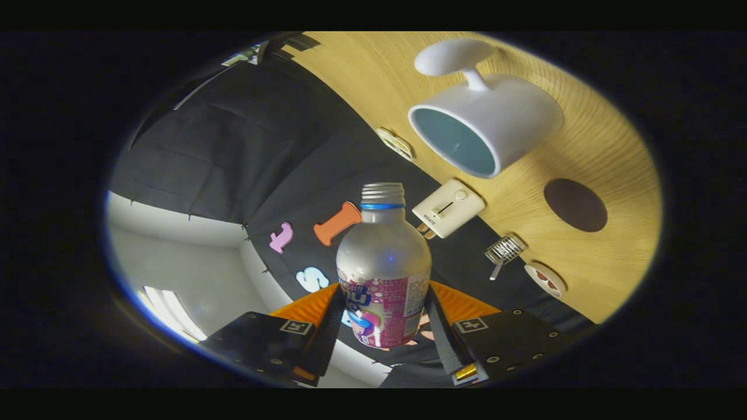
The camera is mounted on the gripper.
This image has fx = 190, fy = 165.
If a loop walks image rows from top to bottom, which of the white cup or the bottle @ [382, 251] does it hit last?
the bottle

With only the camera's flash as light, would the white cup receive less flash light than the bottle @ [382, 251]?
no

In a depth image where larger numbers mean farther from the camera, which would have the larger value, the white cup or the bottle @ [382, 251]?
the bottle

